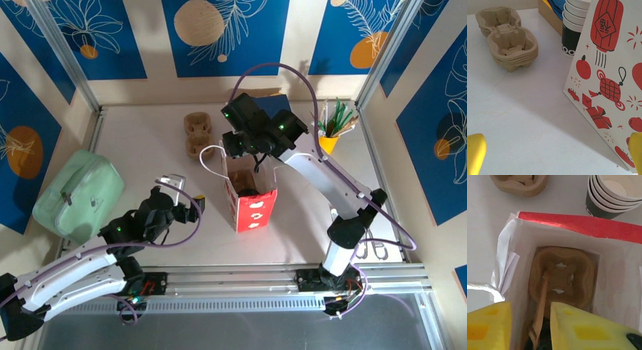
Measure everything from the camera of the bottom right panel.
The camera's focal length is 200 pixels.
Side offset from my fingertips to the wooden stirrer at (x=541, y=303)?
With respect to the gripper tips, the lateral displacement of the wooden stirrer at (x=541, y=303) is 1.8 cm to the right.
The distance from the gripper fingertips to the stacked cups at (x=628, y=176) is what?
The stacked cups at (x=628, y=176) sit 30.2 cm from the gripper's fingertips.
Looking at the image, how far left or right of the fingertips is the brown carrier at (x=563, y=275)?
The arm's lateral step to align the jaws with the brown carrier at (x=563, y=275) is 6.2 cm to the right.
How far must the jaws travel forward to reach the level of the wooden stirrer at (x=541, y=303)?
The forward offset of the wooden stirrer at (x=541, y=303) from the gripper's fingertips along the tool axis is 18.8 cm.
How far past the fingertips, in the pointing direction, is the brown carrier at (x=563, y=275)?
The remaining forward travel before the fingers are even with the brown carrier at (x=563, y=275) is 24.5 cm.
